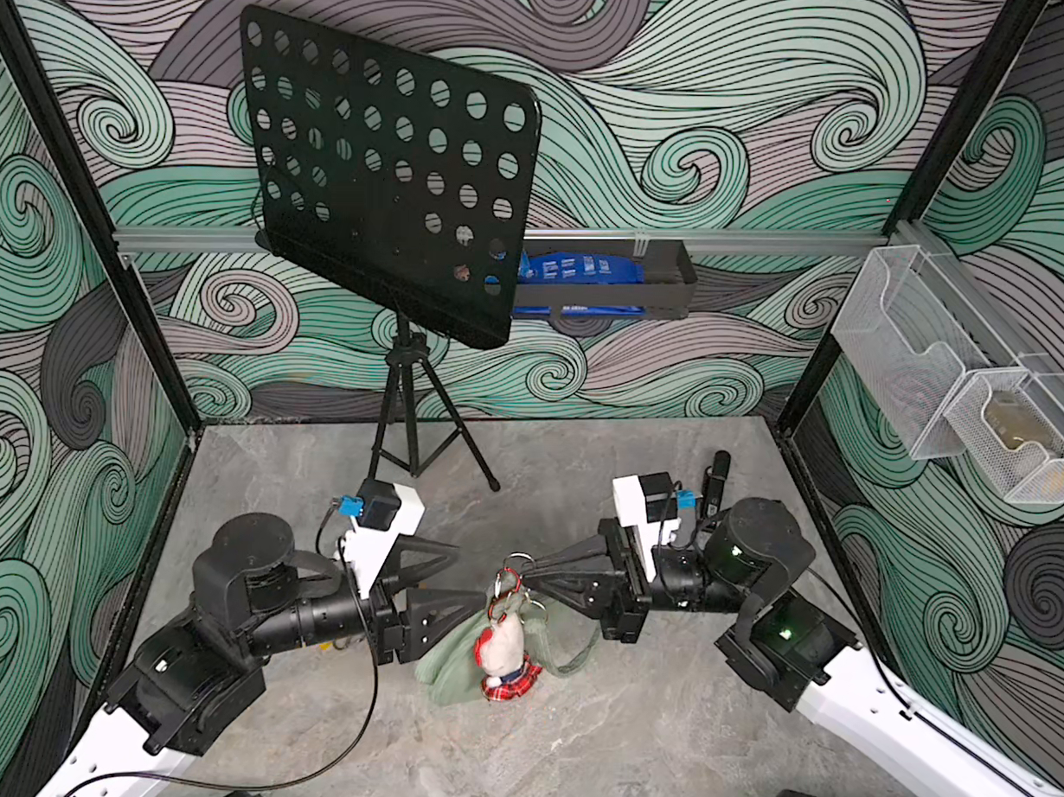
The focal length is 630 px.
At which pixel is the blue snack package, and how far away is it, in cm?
(553, 267), 93.7 cm
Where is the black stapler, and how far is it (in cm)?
(716, 475), 110.4 cm
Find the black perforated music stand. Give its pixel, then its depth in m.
(408, 180), 0.681 m
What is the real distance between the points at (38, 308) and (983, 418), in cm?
116.4
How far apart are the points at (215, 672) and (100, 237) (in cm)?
79.2
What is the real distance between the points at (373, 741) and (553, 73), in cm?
91.1
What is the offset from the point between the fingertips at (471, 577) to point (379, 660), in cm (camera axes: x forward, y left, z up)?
-5.6, 7.6, -5.9
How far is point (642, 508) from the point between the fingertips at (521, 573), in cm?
13.2
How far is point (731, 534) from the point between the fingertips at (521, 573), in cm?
18.1
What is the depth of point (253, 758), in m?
0.832
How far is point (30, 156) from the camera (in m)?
0.822
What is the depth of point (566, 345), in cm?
115.8
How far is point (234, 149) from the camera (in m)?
0.875
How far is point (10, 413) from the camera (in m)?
0.785
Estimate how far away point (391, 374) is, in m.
0.930
